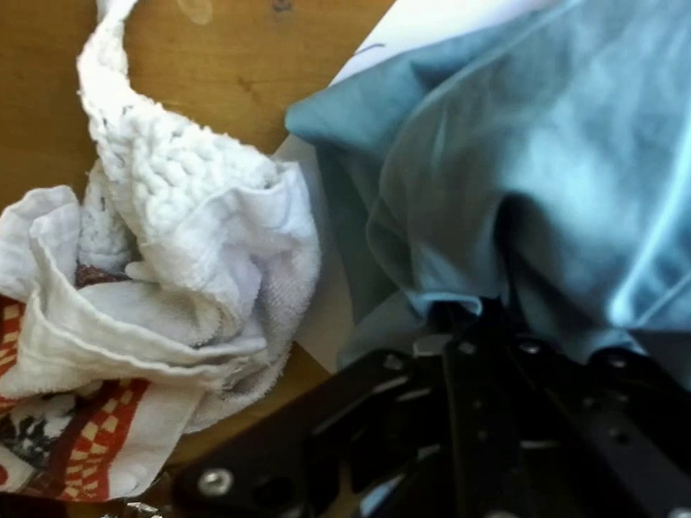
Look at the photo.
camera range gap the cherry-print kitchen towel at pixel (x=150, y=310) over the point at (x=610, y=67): 9.0 cm
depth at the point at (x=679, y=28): 11.4 cm
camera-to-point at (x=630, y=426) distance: 8.9 cm
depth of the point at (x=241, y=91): 22.4 cm
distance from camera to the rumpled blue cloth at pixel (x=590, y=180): 11.2 cm
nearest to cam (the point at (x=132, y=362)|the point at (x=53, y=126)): the point at (x=132, y=362)
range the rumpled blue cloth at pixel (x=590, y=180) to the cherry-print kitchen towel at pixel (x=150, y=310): 16.3 cm
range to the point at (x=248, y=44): 21.6 cm
